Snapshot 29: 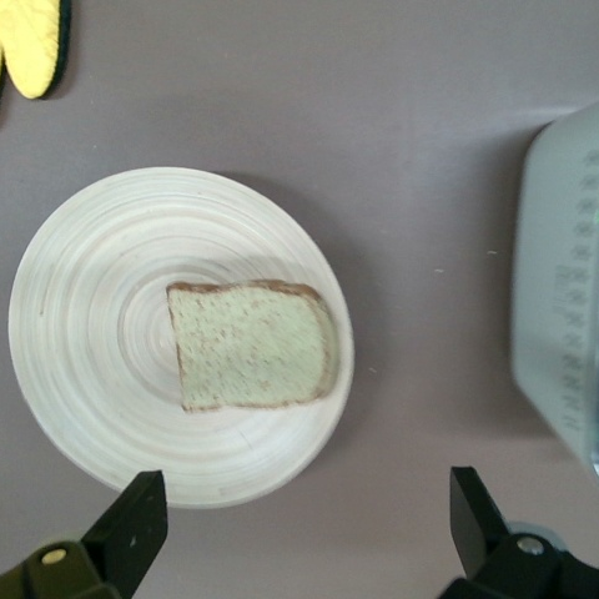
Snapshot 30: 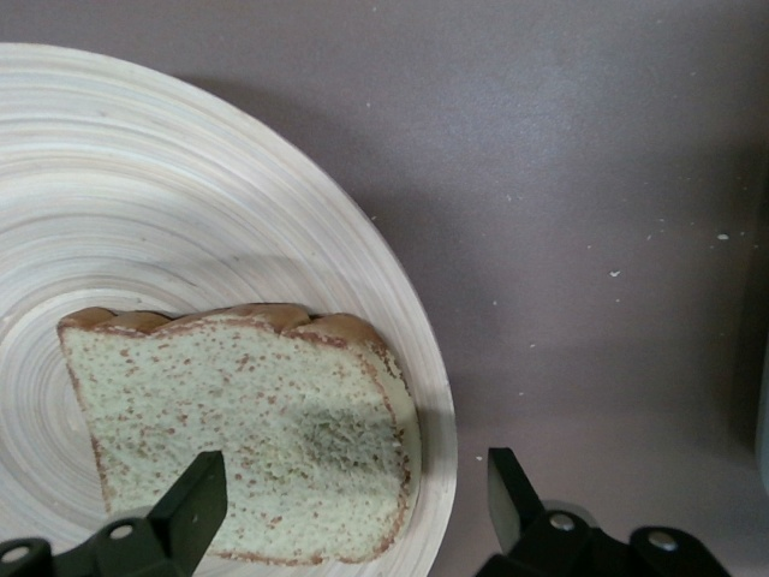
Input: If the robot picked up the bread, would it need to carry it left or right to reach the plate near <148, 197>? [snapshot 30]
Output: Left
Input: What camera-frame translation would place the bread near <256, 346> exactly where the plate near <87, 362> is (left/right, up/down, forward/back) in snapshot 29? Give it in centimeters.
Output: Left by 16.3 centimeters; down by 1.8 centimeters; forward by 3.2 centimeters
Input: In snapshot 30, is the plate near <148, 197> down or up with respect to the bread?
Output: Up
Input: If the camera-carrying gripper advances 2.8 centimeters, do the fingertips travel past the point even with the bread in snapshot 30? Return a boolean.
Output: True
